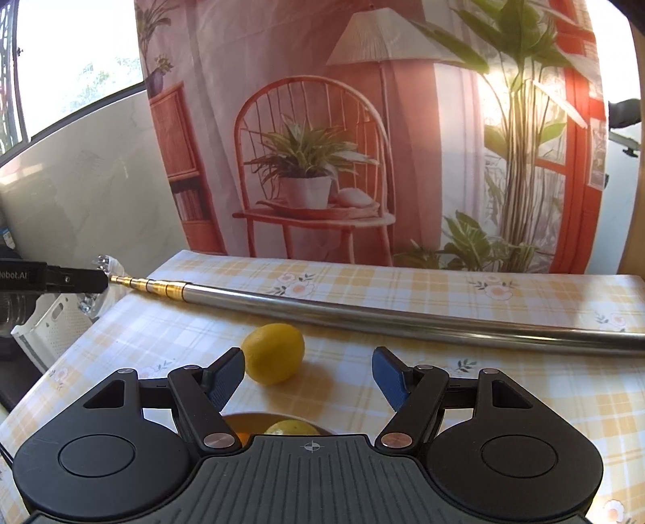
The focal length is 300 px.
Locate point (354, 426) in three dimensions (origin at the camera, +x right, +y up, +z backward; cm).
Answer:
(3.7, -11.9, -22.7)

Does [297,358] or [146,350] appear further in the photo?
[146,350]

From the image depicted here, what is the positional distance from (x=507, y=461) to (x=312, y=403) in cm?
22.5

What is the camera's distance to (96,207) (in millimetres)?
1016

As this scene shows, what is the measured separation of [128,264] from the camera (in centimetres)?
116.2

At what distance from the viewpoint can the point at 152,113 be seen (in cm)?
76.9

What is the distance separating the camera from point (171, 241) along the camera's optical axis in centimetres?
120.7

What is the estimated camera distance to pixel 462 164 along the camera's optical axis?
52.9 cm

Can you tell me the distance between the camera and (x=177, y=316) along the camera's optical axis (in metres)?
0.397

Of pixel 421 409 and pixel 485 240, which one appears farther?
pixel 485 240

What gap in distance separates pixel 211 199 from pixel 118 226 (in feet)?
1.847

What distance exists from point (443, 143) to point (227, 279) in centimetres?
49.3

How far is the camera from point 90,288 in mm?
175

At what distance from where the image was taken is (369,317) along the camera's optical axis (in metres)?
0.300

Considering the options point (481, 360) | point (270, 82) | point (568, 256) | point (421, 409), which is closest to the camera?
point (421, 409)

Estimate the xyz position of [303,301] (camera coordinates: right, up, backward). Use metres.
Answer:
(-0.007, -0.022, -0.336)

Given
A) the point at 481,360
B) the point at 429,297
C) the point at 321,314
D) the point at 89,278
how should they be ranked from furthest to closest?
the point at 429,297
the point at 321,314
the point at 481,360
the point at 89,278

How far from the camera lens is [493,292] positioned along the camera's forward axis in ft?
1.101

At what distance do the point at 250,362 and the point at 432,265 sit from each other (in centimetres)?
57.0

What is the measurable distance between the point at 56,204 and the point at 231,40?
40.10 inches

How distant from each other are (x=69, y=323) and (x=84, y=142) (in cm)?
73.3

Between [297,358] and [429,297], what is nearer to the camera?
[297,358]

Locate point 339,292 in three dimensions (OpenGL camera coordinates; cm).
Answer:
(3.9, -1.3, -39.4)
